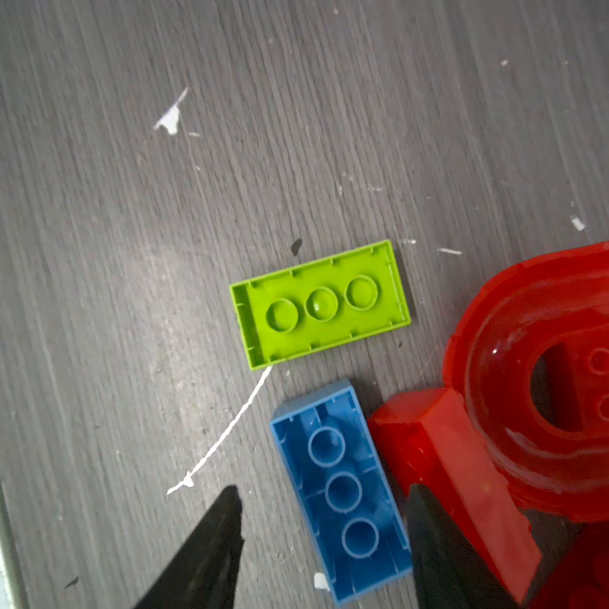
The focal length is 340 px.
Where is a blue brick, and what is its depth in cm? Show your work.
Location: (324, 440)
Edge pixels: (301, 506), (385, 475)
Span in pixels = √((385 − 301)² + (506 − 475)²) = 90 px
Real span ≈ 3.3 cm
Depth = focal length × real span ÷ span in pixels = 340 × 3.3 ÷ 90 = 12.5 cm
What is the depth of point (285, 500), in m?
0.141
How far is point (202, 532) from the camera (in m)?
0.075
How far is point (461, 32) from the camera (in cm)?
14.8
